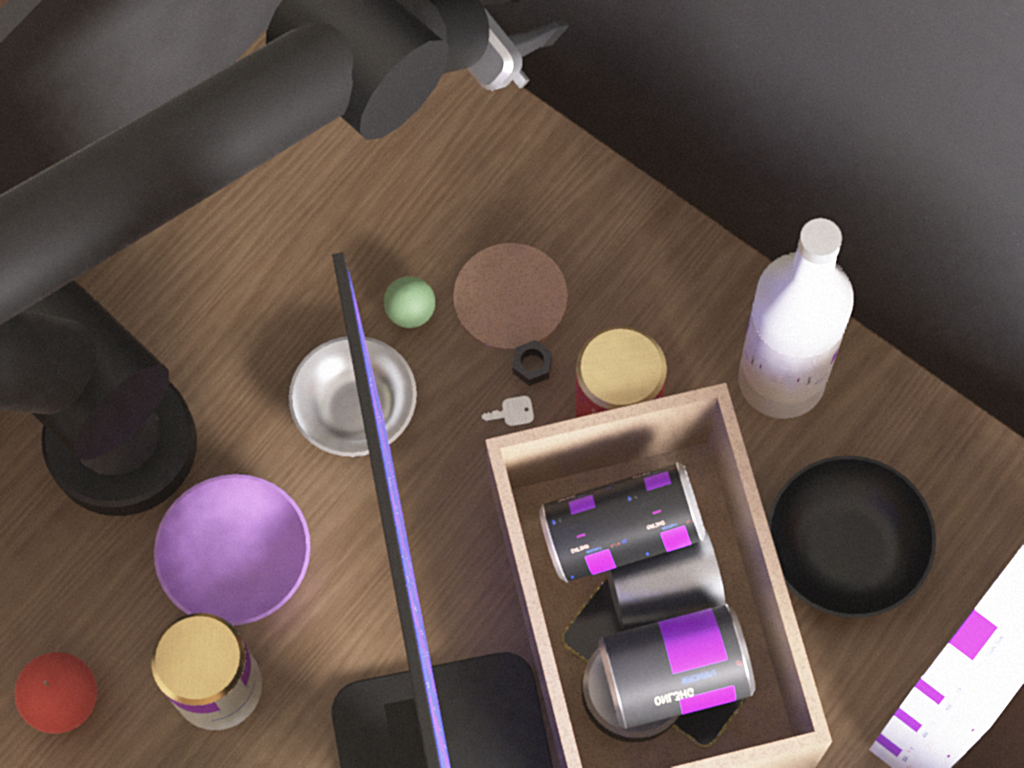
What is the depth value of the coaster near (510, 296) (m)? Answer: about 1.91 meters
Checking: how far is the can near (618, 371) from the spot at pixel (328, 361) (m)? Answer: about 0.27 meters
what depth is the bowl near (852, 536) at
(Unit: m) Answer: about 1.83 meters
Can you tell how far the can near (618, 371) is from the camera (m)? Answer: about 1.77 meters
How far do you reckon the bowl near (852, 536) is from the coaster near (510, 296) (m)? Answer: about 0.36 meters
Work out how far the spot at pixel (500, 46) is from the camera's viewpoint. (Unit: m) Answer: about 1.80 meters
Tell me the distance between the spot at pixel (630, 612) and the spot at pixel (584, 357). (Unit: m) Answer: about 0.21 meters
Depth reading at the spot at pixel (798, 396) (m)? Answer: about 1.82 meters
